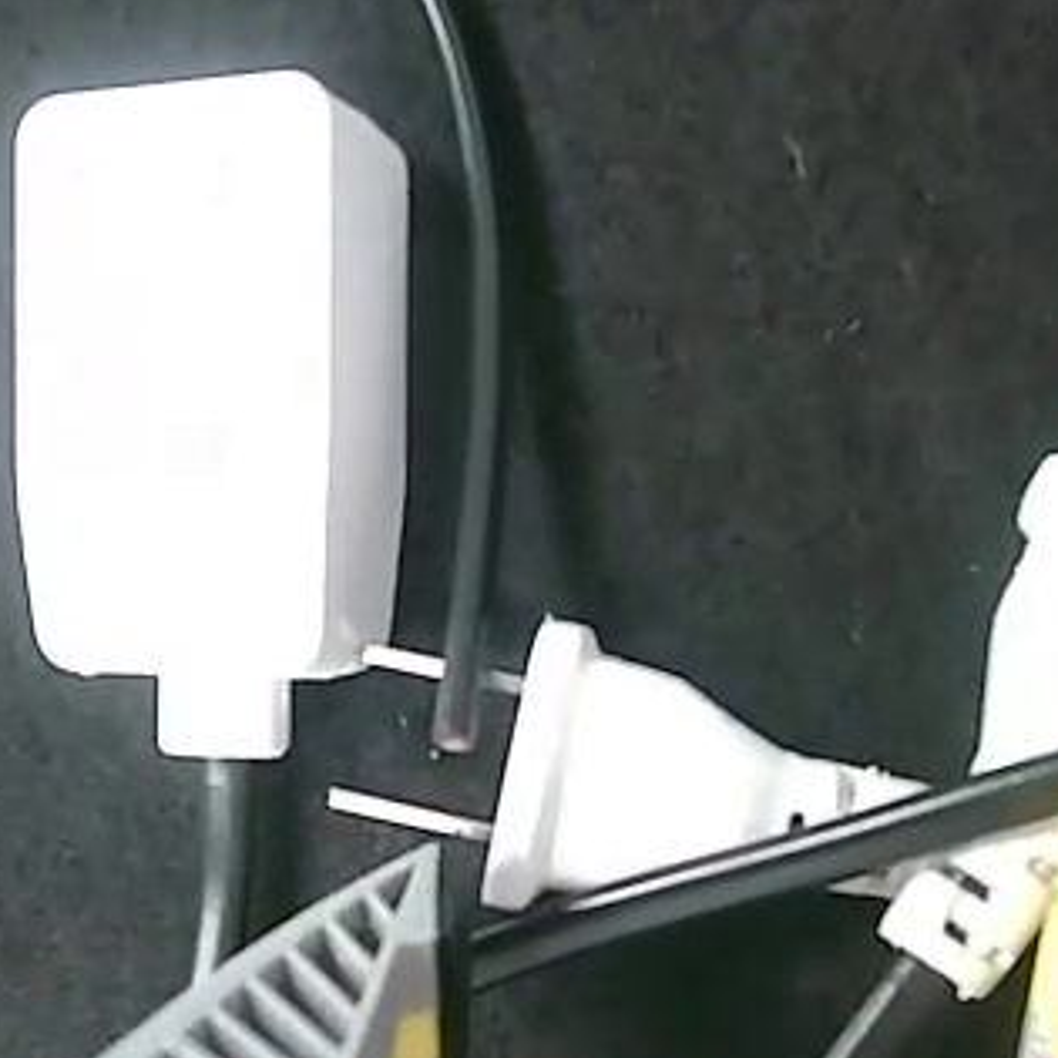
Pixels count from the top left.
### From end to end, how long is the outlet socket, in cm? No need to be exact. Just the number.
6

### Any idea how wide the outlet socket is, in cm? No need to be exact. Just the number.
3

